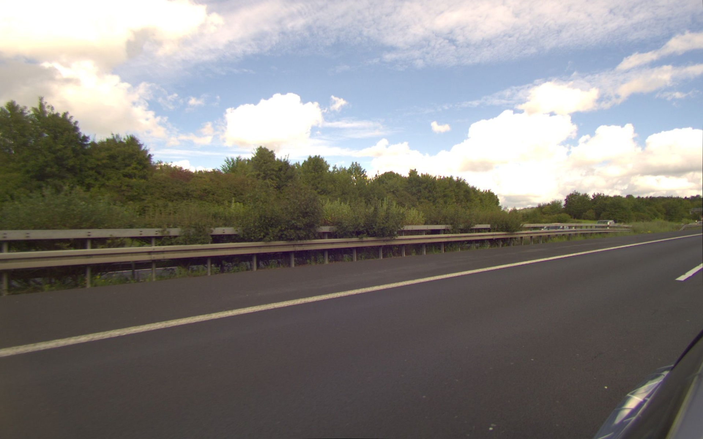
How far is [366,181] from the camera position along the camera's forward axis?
53.5 metres

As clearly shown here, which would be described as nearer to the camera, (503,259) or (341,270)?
(341,270)

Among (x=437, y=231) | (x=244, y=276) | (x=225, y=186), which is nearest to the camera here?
(x=244, y=276)

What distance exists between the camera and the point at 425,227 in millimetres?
15577

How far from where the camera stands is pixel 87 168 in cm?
2850

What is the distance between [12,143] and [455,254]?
31.9 m

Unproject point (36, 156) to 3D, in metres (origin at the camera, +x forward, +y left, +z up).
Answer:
(26.89, 22.93, 4.17)

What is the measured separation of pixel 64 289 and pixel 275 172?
34.7m

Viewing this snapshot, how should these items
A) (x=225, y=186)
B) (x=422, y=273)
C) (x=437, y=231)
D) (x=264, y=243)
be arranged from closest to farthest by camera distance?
1. (x=422, y=273)
2. (x=264, y=243)
3. (x=437, y=231)
4. (x=225, y=186)

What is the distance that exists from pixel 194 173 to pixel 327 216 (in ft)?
100.0

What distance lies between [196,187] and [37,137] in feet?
38.7

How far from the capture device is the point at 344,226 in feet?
40.3

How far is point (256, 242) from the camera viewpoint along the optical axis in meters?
10.3

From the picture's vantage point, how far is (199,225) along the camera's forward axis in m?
9.31

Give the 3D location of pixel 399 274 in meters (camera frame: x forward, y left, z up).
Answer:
(9.25, -1.34, -1.44)

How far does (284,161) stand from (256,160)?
331cm

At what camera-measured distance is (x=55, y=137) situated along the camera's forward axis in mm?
28193

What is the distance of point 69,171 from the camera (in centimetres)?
2839

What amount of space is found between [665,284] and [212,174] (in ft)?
124

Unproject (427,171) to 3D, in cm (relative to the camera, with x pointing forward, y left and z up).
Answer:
(6743, -1495, 783)

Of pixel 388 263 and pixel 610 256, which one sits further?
pixel 610 256

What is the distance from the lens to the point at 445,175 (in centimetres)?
7312
